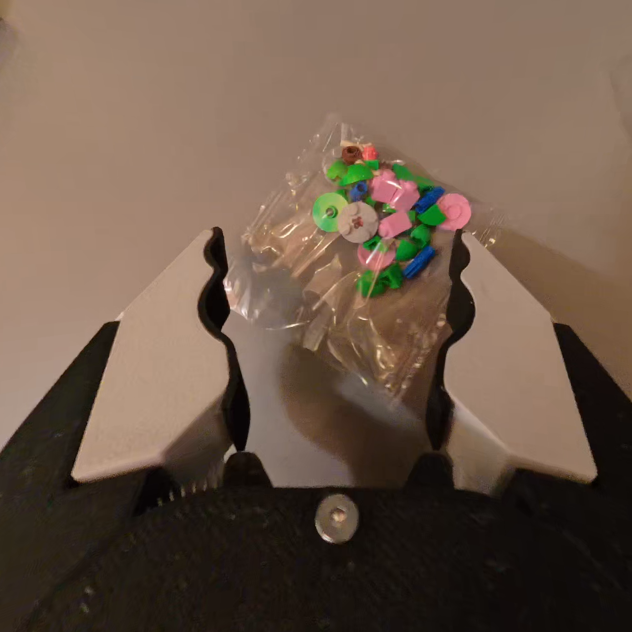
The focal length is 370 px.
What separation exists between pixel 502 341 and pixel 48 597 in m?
0.086

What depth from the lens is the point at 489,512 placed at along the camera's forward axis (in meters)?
0.053

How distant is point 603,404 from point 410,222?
0.092 metres

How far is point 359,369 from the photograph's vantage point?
154 mm

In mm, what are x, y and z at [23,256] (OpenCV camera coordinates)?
(-137, -30, 183)

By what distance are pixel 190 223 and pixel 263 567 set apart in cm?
14.8

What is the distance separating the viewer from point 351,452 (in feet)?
0.507

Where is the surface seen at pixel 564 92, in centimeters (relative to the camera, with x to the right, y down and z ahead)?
(10.7, -9.6, 13.8)

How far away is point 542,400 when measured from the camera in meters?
0.070

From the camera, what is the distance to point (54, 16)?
0.183 meters

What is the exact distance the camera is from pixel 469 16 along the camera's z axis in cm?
14.5

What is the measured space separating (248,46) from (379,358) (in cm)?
15.8

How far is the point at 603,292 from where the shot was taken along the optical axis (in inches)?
5.36

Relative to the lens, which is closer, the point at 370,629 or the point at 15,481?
the point at 370,629

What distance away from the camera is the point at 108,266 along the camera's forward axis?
175 mm

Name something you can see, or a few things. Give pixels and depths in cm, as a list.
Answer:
- grey tabletop (332,20): 15.6 cm
